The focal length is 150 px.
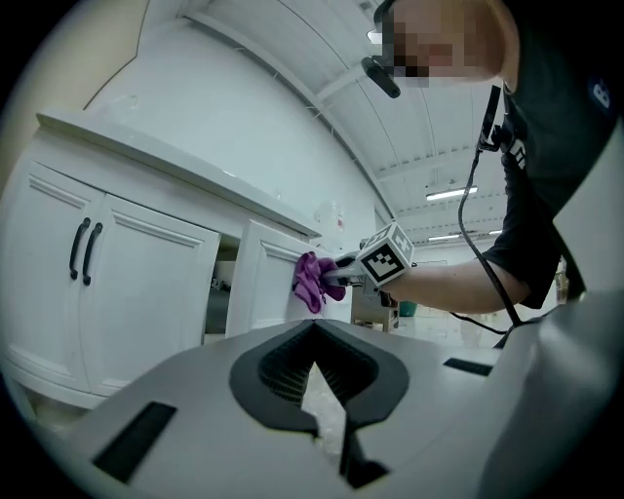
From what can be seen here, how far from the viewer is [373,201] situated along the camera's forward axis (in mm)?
3036

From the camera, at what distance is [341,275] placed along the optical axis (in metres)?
0.284

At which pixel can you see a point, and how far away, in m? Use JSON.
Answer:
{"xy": [314, 326], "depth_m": 0.097}

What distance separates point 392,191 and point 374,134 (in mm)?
1671

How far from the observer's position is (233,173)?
836 millimetres

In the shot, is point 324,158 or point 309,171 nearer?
point 309,171

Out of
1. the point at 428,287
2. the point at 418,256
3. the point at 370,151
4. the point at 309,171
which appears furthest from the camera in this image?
the point at 418,256

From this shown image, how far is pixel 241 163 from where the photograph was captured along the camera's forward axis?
2.883 ft

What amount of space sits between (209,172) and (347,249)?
1704 millimetres

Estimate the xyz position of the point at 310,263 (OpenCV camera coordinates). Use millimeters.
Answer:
(-5, 33, 314)

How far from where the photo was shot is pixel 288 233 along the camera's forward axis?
20.96 inches

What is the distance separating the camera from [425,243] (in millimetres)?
4729

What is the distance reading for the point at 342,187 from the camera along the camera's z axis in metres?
1.955

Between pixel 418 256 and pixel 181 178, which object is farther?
pixel 418 256

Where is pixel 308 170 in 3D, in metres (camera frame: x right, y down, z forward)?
(-0.044, -0.819, 1.425)

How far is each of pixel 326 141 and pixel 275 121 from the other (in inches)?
35.47

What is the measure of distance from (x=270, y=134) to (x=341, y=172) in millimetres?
1220

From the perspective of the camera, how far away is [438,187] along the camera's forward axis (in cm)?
274.0
